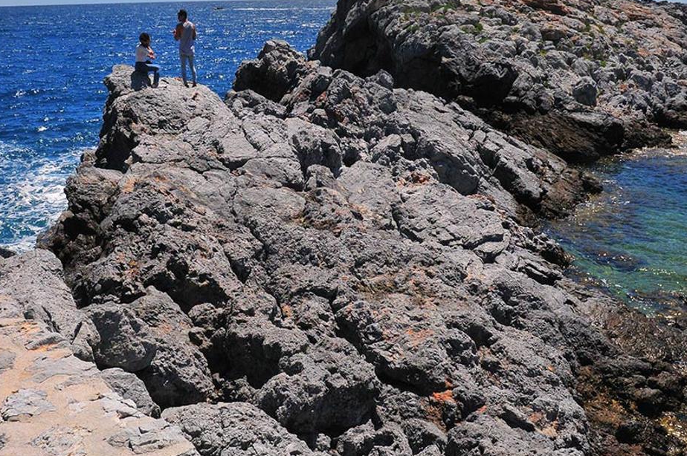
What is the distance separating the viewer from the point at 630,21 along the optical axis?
190 feet

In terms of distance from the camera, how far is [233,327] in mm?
11783

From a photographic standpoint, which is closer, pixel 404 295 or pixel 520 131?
pixel 404 295

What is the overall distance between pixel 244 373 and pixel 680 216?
872 inches

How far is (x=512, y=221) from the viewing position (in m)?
22.4

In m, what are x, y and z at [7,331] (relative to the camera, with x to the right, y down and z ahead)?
(-4.56, 1.41, 9.03)

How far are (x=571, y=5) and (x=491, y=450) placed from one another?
52712 millimetres

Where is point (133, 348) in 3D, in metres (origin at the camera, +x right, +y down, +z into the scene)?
(-3.33, 1.92, 10.61)

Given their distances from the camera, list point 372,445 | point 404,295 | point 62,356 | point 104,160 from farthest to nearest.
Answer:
point 104,160
point 404,295
point 372,445
point 62,356

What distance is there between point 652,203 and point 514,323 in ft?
53.8

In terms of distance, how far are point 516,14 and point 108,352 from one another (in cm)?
4320

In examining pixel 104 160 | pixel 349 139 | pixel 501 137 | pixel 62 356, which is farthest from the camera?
pixel 501 137

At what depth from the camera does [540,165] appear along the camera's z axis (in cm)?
2957

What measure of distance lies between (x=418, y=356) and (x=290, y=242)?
3.81 meters

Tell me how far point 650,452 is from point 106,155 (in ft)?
48.5

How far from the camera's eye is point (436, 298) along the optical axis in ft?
45.9

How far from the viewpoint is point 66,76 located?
72492 mm

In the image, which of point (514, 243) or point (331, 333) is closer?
point (331, 333)

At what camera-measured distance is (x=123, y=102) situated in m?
18.1

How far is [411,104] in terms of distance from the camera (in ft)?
88.9

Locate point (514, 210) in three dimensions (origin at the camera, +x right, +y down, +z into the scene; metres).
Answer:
(6.33, -0.65, 24.93)

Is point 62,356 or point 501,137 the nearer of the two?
point 62,356

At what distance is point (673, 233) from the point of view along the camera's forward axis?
2544 cm
